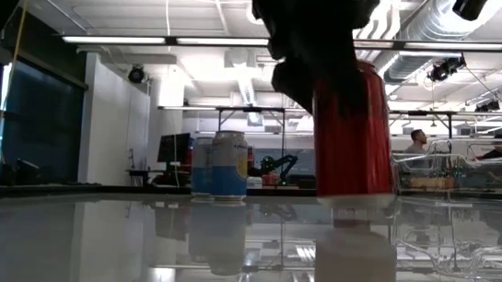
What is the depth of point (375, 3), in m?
0.285
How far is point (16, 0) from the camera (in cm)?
37.6
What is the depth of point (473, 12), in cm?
41.7
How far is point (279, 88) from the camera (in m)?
0.342
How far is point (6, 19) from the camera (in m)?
0.379
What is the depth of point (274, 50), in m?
0.298
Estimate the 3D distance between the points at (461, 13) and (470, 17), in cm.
1.4
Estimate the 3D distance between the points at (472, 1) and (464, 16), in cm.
1.9
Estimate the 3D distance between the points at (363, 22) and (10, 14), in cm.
43.2
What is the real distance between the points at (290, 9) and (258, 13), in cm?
9.7
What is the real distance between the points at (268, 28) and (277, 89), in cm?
7.8
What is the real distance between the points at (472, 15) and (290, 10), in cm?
35.4
